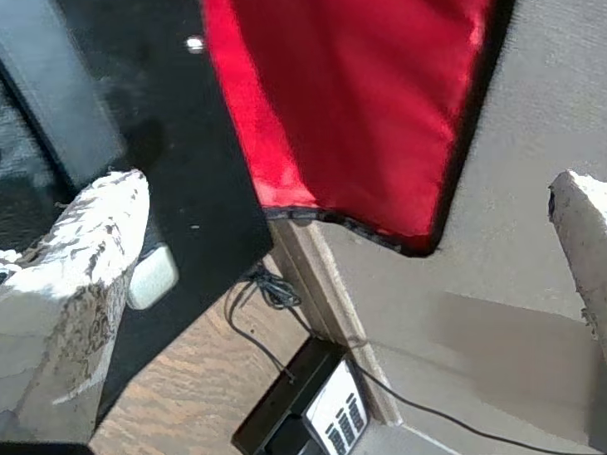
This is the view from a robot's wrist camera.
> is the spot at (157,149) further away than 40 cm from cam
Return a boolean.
False
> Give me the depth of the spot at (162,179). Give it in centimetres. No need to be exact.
24 cm.
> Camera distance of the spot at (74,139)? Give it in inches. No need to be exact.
8 in.
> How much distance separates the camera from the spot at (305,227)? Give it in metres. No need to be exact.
0.50 m.
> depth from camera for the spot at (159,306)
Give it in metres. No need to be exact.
0.26 m.
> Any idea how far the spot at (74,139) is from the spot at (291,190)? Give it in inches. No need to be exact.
10 in.
